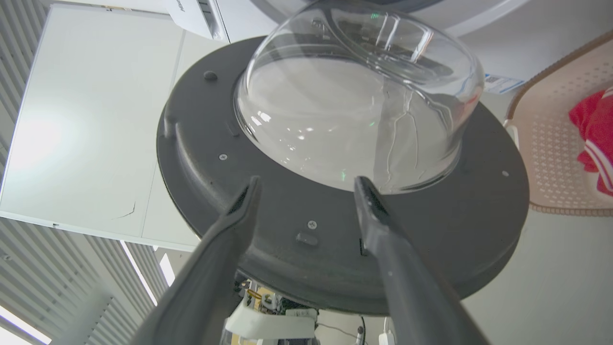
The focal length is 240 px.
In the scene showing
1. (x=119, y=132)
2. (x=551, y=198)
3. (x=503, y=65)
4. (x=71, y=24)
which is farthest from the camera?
(x=71, y=24)

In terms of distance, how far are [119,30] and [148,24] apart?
158 mm

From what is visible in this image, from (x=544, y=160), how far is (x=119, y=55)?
5.756ft

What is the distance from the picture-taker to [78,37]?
1.214m

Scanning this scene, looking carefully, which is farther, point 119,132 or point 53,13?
point 53,13

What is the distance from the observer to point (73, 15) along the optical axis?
123.2 centimetres

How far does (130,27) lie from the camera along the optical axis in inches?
49.36

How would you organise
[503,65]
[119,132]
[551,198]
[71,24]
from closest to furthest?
[551,198]
[503,65]
[119,132]
[71,24]

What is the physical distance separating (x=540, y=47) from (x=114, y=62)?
1.702m

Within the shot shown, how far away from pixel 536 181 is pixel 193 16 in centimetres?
74.9

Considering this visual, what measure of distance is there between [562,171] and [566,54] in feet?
0.762

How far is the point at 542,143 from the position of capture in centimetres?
42.3

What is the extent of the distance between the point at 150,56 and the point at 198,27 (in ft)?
3.173

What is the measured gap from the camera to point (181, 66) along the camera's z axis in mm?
1241

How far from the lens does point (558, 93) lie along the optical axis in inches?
15.72

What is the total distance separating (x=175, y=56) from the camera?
4.121 ft

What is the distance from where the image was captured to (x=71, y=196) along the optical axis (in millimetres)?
968

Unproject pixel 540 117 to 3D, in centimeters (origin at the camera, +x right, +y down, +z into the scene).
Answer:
(44.4, -9.9, 42.6)

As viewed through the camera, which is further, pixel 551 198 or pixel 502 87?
pixel 502 87

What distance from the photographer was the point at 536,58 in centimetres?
45.7

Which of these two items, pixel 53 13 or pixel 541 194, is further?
pixel 53 13

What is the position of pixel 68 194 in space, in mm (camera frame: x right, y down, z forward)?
(-1012, 107, 968)

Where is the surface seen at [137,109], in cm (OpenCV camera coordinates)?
(-85.2, -30.7, 118.2)
